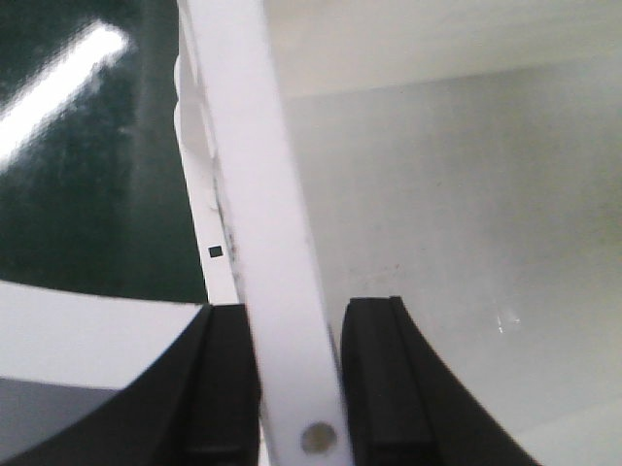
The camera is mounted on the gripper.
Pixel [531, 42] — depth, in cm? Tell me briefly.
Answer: From the viewpoint of this photo, pixel [531, 42] is 32.9 cm away.
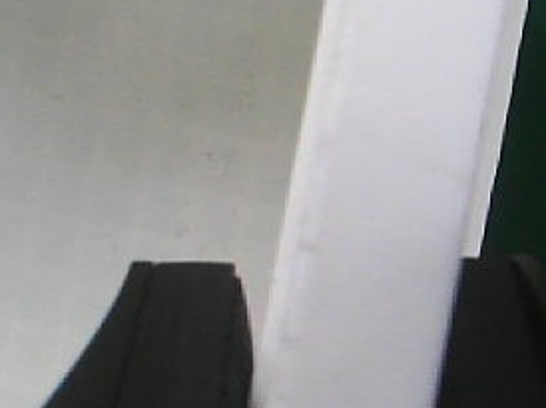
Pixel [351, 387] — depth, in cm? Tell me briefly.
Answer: From the viewpoint of this photo, pixel [351, 387] is 9.4 cm away.
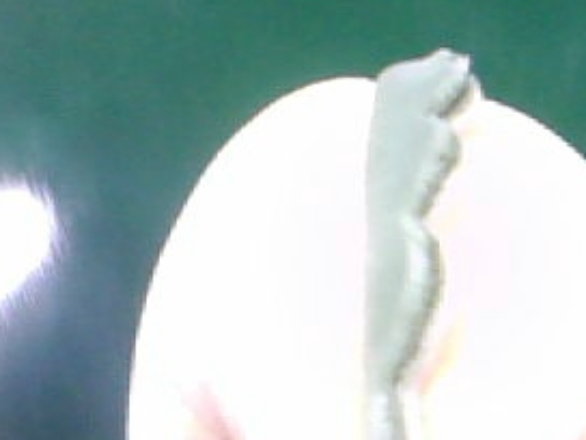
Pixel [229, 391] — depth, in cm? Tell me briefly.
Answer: From the viewpoint of this photo, pixel [229, 391] is 10.2 cm away.
